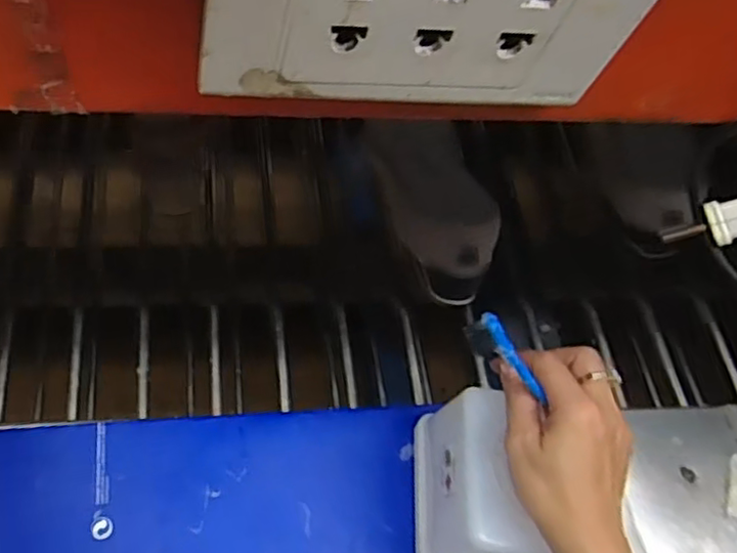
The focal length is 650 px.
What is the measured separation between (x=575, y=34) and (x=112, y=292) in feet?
2.49

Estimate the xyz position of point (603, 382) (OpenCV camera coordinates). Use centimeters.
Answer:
(14.2, 6.8, 45.2)

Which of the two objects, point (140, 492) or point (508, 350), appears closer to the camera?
point (508, 350)

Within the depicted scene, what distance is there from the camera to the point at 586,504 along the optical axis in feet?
1.34

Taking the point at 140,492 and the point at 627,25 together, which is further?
the point at 140,492

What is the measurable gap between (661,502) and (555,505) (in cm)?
23.6

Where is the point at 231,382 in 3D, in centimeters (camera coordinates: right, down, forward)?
(-19.1, 14.5, 86.0)

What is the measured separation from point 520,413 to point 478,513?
0.07 m

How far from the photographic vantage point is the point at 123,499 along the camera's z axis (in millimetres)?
467

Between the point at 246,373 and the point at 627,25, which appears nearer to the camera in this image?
the point at 627,25

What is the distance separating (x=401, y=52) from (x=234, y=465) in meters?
0.40

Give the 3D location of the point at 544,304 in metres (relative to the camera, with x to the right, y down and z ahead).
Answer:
(0.219, 0.038, 0.926)

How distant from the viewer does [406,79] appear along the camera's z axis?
0.644ft

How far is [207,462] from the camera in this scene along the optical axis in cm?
49.5

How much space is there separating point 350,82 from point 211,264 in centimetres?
71.7

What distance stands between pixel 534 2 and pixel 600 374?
0.32 metres

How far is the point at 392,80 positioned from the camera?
19.5cm

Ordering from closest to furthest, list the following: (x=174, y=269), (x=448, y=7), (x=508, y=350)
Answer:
(x=448, y=7)
(x=508, y=350)
(x=174, y=269)

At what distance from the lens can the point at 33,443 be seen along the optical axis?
466 mm

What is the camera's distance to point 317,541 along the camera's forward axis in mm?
498

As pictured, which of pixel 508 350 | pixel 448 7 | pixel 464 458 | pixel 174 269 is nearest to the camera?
pixel 448 7

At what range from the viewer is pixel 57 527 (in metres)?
0.45

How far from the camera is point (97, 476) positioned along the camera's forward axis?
46.9 cm
